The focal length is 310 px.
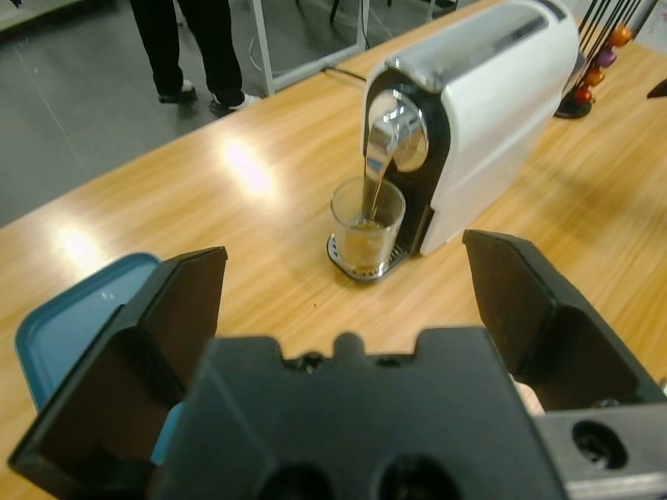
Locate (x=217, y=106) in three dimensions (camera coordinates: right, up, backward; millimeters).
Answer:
(-653, 868, -1639)

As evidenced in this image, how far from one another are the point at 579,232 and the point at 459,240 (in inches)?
6.52

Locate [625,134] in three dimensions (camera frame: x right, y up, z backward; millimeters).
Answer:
(487, 231, -516)

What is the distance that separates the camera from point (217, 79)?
145.8 cm

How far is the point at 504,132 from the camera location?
0.277m

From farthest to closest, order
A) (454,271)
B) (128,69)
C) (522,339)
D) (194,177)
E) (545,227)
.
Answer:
(128,69)
(194,177)
(545,227)
(454,271)
(522,339)

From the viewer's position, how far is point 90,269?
0.383 m

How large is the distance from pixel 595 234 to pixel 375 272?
1.023 feet

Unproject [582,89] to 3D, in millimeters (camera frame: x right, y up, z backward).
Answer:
(409, 307, -514)

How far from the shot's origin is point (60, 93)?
188.6 cm

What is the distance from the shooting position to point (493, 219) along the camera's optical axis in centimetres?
42.4

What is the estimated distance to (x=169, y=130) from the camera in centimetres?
169.5

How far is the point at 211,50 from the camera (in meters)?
1.342

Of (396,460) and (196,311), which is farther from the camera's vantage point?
(196,311)

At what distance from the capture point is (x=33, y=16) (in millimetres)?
2287

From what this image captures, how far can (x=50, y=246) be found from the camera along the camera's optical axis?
1.313 ft

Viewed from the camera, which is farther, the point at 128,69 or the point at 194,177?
the point at 128,69

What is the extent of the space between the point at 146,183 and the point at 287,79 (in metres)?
1.650

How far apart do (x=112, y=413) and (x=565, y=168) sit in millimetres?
599

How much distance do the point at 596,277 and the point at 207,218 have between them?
50.8 cm

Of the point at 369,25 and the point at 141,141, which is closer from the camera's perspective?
the point at 141,141

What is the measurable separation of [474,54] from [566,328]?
0.796 ft

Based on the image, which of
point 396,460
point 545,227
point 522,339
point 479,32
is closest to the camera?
point 396,460
